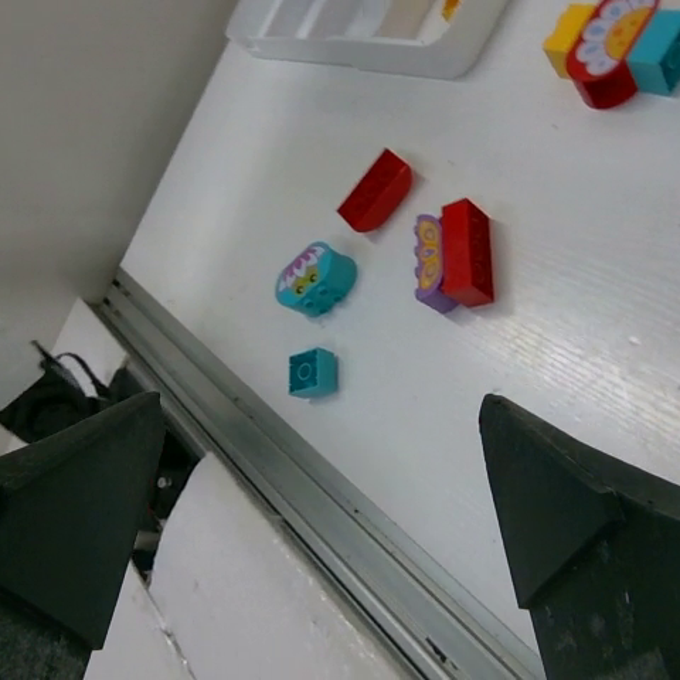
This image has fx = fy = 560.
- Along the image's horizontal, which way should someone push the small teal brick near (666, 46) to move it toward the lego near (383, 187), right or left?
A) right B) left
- B
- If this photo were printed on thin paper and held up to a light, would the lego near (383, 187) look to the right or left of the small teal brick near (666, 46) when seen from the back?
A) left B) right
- B
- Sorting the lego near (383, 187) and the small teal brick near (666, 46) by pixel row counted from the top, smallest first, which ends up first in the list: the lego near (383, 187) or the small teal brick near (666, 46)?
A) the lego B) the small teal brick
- B
